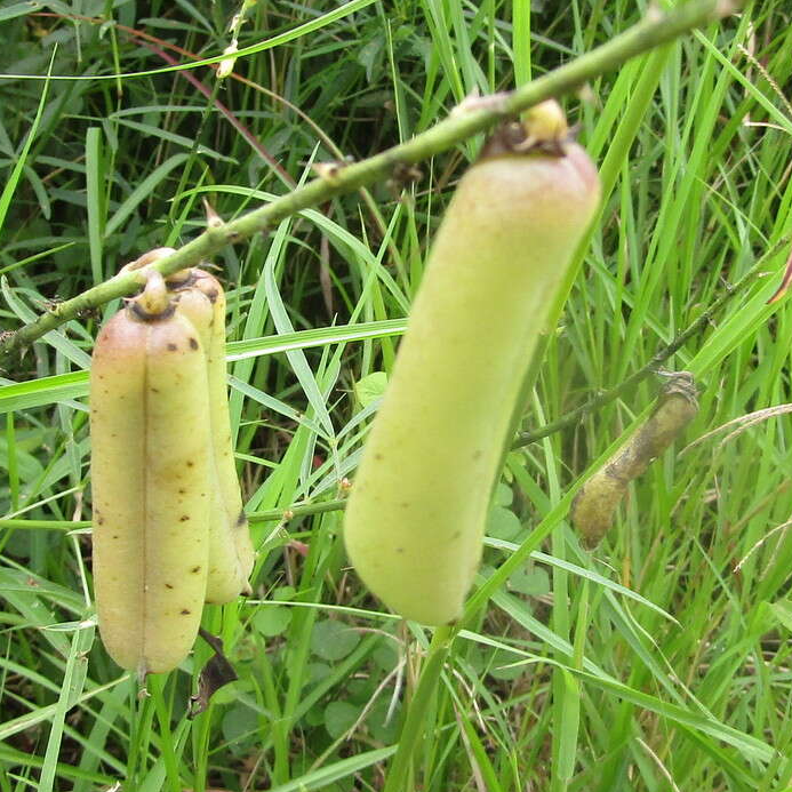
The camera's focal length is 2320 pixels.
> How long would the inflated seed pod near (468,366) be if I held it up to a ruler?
1.8 inches
